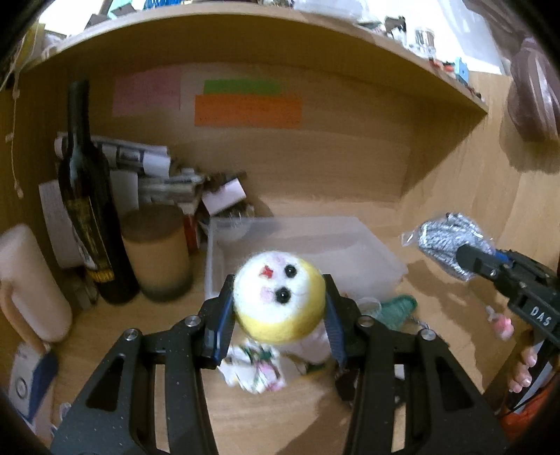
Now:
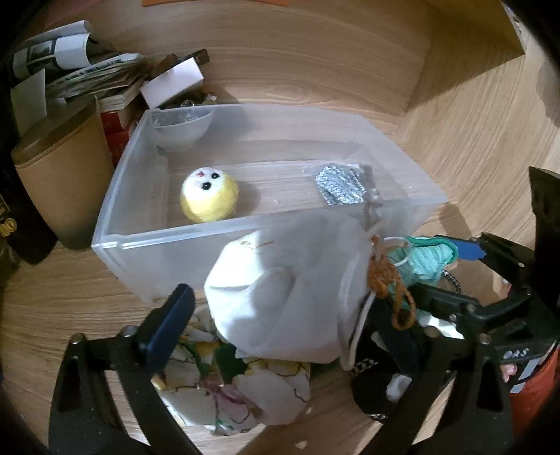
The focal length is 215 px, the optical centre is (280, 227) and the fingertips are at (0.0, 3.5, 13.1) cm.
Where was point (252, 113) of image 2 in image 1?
[277, 222]
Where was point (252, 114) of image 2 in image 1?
[276, 223]
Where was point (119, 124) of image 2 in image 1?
[189, 223]
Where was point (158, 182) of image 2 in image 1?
[219, 268]
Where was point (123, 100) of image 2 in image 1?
[193, 207]
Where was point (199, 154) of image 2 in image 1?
[242, 248]
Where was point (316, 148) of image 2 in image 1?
[321, 240]
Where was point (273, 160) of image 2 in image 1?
[291, 249]
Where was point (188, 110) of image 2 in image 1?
[237, 220]
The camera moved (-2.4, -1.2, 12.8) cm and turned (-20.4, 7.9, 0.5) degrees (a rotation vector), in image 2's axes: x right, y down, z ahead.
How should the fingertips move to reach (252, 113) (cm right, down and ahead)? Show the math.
Same point in image 1: (277, 222)
Lens distortion: too large to triangulate
Estimated depth ≈ 19.4 cm
Right of the camera ≈ -2.8 cm
Down from the camera ≈ -11.5 cm
From the fingertips = (right, down, depth) − fingertips = (-2.8, -11.5, 19.4) − (0.0, 3.5, 13.1) = (-2.8, -15.0, 6.3) cm
Between the fingers? no
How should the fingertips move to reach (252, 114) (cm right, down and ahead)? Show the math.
Same point in image 1: (276, 223)
Lens distortion: too large to triangulate
Estimated depth ≈ 19.6 cm
Right of the camera ≈ -2.9 cm
Down from the camera ≈ -11.4 cm
From the fingertips = (right, down, depth) − fingertips = (-2.9, -11.4, 19.6) − (0.0, 3.5, 13.1) = (-2.9, -14.9, 6.5) cm
Between the fingers? no
